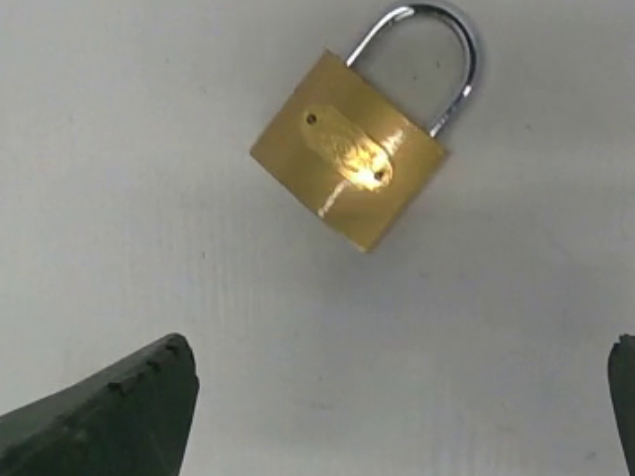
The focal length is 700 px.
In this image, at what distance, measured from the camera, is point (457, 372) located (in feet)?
0.701

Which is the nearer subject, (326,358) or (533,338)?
(533,338)

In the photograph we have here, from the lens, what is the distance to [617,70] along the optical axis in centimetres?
19.5

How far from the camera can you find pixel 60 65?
25.2 centimetres

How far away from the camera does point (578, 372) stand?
0.663ft

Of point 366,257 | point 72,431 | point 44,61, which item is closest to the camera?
point 72,431

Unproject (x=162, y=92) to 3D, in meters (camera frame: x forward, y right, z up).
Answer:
(0.241, -0.050, 0.048)

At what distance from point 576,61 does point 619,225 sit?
1.96 inches

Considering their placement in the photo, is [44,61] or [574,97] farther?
[44,61]

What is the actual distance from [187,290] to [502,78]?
0.404 feet

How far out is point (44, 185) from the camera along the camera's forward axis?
25.7cm

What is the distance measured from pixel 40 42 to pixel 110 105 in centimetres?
3.4

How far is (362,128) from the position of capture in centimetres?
20.2

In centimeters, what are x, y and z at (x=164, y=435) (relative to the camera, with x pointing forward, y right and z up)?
(13.4, -2.8, -3.7)

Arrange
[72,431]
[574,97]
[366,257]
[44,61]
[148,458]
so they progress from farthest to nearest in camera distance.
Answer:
[44,61], [366,257], [574,97], [148,458], [72,431]

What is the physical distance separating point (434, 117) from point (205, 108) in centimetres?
7.5

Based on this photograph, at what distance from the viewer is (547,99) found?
0.202m

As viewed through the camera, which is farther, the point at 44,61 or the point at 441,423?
the point at 44,61

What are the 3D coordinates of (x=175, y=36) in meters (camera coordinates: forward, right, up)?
(0.239, -0.045, 0.065)

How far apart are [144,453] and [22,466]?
0.039m

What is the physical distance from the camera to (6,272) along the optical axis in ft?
0.863

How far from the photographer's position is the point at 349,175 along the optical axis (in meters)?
0.205

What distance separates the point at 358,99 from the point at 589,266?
84 millimetres
